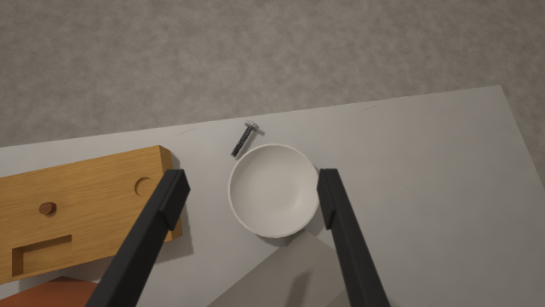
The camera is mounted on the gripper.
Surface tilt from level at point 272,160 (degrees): 31
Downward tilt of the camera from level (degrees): 77
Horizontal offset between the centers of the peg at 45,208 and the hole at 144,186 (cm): 12
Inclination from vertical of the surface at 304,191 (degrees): 54
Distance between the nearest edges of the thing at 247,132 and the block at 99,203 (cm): 9
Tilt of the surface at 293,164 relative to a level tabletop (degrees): 38
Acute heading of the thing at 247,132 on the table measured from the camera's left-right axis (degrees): 61
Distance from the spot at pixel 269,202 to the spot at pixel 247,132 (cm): 12
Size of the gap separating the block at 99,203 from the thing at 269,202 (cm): 8
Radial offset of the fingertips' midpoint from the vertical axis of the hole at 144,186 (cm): 15
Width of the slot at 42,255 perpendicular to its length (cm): 3
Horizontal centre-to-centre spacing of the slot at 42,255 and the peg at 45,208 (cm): 6
